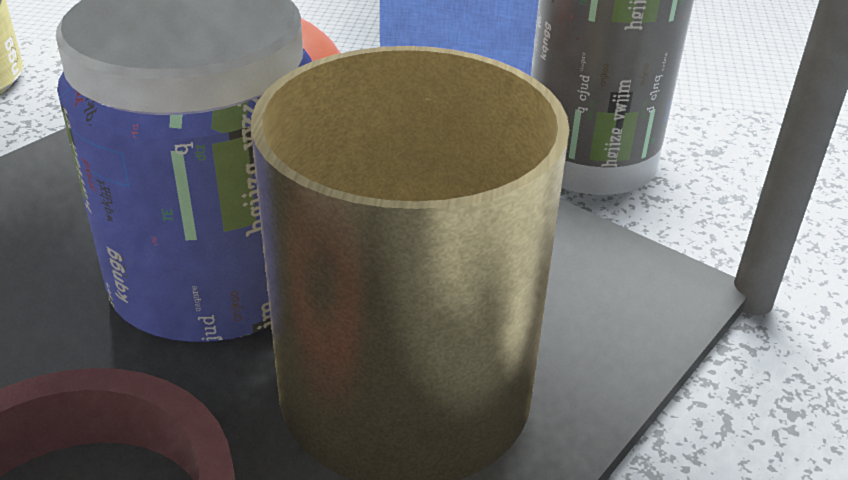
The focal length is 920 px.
> What depth does the camera see the jar at <175, 153> at? Measure in inches. Use a full sentence.
The distance from the camera to the jar at <175, 153> is 10.7 in.
> is the camera less than 7 in away from point <590, 146>
Yes or no?
No.
> Depth to the mug at <407, 281>, please. Measure in inches. Use a full sentence.
From where the picture was taken, the mug at <407, 281> is about 9.0 in away.
> Estimate, in the real 3D scene, the distance from the jar at <175, 153> to point <234, 285>. Measure in inches. Use a full sentence.
The actual distance between the jar at <175, 153> and point <234, 285> is close to 2.2 in.
> Which is at a greater distance from the camera, point <287, 157> or point <605, 61>? Use a full sentence.
When point <287, 157> and point <605, 61> are compared by camera distance, the farther is point <605, 61>.
